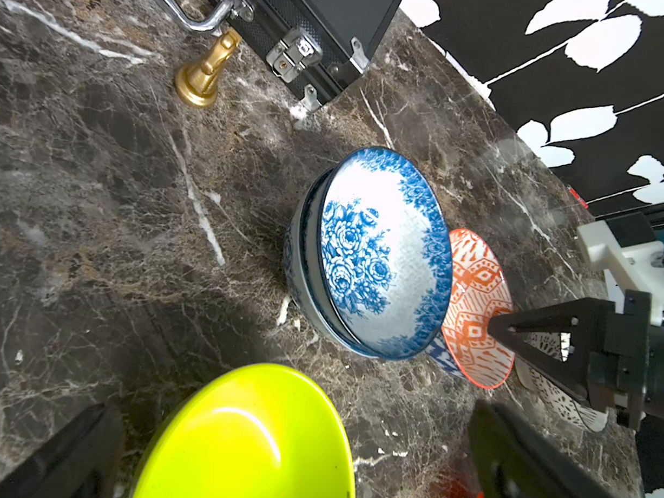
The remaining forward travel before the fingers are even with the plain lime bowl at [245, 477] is 5.3 cm.
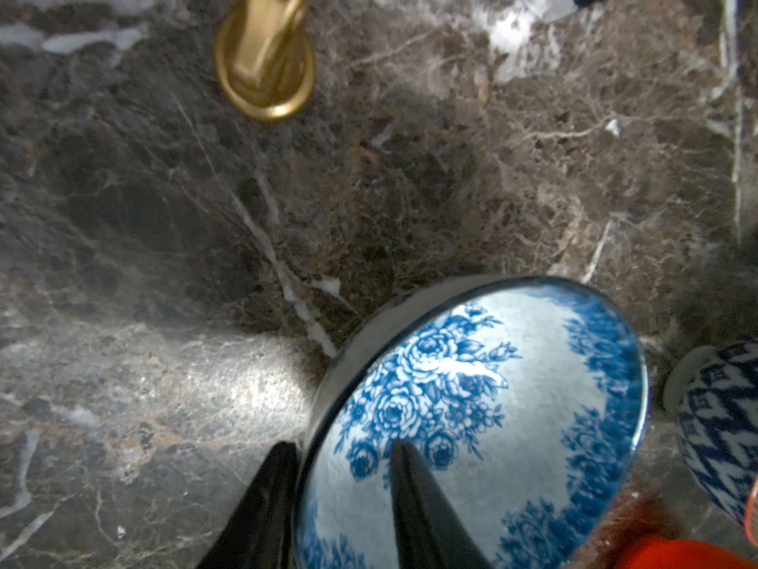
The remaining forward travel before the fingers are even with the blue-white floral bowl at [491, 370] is 3.6 cm.
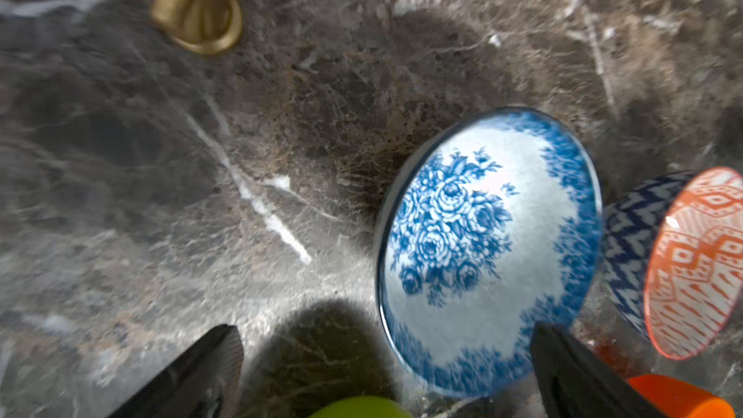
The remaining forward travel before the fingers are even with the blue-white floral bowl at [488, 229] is 7.8 cm.
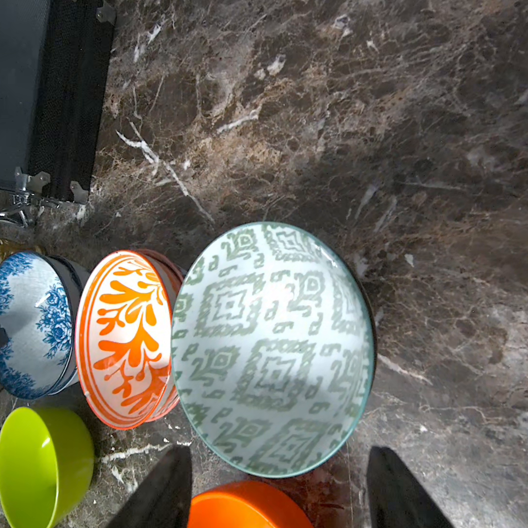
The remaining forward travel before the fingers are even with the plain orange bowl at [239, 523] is 6.9 cm.
